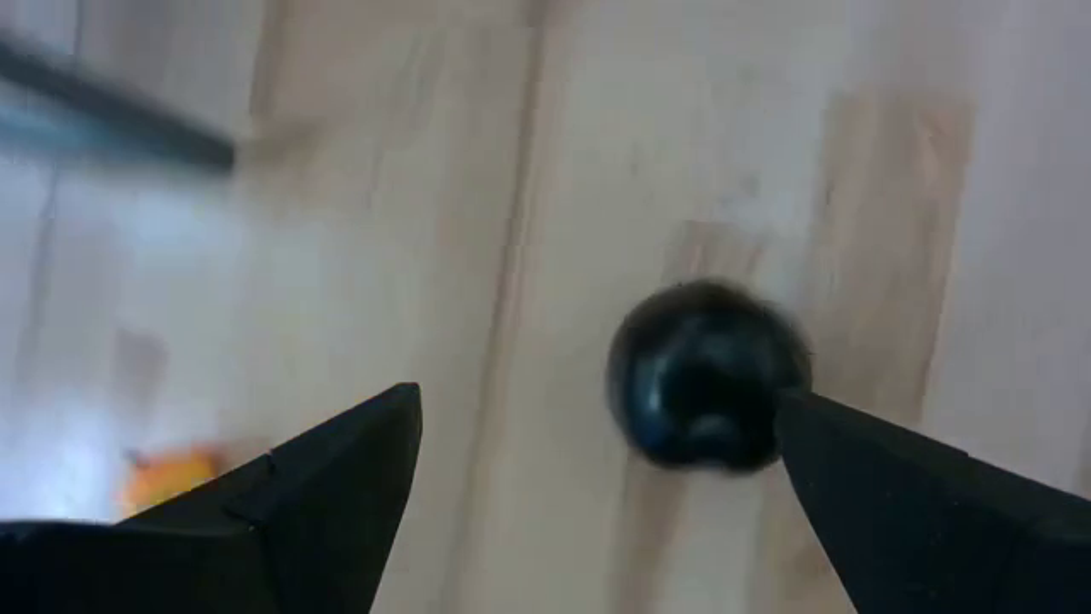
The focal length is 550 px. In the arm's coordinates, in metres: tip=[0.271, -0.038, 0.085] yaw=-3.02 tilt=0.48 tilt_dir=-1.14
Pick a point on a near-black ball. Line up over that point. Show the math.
Near-black ball: at (710, 357)
Going straight down, the gripper lands at: (612, 399)
Gap right in the image ≈ 0.026 m
Gap up in the image ≈ 0.011 m
Image right, in the arm's axes = (cos(yaw), sin(yaw)) = (cos(-3.02), sin(-3.02)) = (-0.993, -0.121)
Image up, in the arm's axes = (-sin(yaw), cos(yaw)) = (0.121, -0.993)
Move = gap right × image right + gap up × image up = 0.026 × (-0.993, -0.121) + 0.011 × (0.121, -0.993) = (-0.024, -0.014) m
Target = tip + move = (0.271, -0.038) + (-0.024, -0.014) = (0.247, -0.052) m
Length of the move = √((-0.024)² + (-0.014)²) = 0.028 m
Lined up to begin with (within 0.02 m)? 0.028 ≥ 0.02, so no
